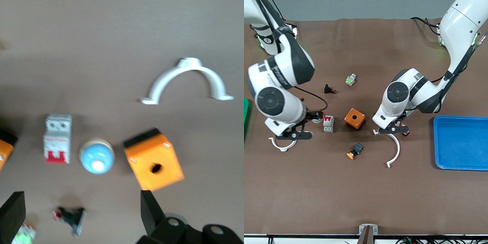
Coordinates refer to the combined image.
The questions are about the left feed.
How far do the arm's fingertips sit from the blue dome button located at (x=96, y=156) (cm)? The gap between the jaw tips and the blue dome button located at (x=96, y=156) is about 18.2 cm.
